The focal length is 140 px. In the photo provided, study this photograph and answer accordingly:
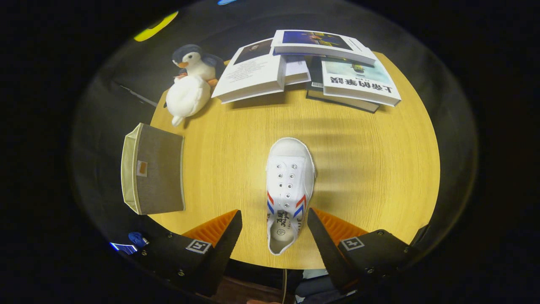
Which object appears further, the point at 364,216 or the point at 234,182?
the point at 234,182

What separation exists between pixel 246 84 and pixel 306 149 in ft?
0.633

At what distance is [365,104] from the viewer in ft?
0.771

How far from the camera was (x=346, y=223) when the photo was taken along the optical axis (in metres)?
0.101

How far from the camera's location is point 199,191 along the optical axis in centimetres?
34.7

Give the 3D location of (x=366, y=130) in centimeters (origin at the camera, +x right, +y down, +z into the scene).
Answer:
(20.6, -6.8, 25.3)

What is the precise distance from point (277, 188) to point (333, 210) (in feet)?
0.448

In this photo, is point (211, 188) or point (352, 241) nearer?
point (352, 241)

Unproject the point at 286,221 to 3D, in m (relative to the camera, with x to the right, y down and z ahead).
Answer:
(0.022, 0.128, 0.215)

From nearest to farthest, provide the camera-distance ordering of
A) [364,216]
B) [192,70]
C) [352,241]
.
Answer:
[352,241]
[364,216]
[192,70]

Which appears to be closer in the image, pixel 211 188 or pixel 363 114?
pixel 363 114

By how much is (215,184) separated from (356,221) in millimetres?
356

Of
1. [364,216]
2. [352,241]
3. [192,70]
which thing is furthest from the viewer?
[192,70]

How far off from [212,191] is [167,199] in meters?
0.155

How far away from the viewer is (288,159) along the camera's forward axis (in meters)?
0.244

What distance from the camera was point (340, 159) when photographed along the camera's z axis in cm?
26.3

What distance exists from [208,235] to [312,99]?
13.64 inches

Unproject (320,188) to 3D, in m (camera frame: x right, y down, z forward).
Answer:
(0.096, 0.073, 0.266)

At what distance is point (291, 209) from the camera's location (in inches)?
8.67

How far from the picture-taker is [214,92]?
0.923ft

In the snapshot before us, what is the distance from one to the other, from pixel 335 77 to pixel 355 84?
0.045 meters

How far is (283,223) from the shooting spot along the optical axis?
0.706 feet

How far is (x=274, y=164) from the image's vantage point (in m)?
0.248
